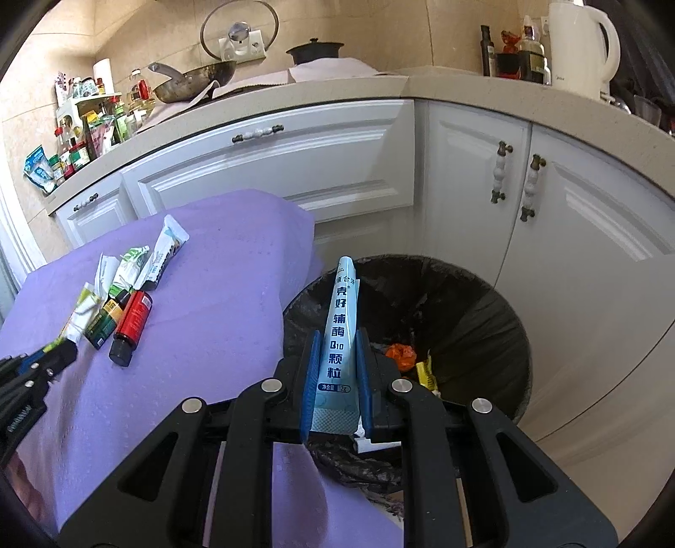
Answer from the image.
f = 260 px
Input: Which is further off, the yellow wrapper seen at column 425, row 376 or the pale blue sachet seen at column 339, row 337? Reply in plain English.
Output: Of the pair the yellow wrapper seen at column 425, row 376 and the pale blue sachet seen at column 339, row 337, the one farther out is the yellow wrapper.
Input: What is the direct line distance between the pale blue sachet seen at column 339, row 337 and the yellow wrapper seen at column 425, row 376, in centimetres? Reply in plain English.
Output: Straight-line distance, the pale blue sachet seen at column 339, row 337 to the yellow wrapper seen at column 425, row 376: 22.7 centimetres.
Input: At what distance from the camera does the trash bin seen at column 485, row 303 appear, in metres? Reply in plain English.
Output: The depth of the trash bin seen at column 485, row 303 is 0.274 metres.
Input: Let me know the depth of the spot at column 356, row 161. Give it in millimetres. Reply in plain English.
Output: Looking through the camera, the spot at column 356, row 161 is about 612 millimetres away.
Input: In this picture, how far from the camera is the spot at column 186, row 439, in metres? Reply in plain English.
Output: The range from the camera to the spot at column 186, row 439 is 0.050 metres.
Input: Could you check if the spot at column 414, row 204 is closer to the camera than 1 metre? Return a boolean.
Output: true
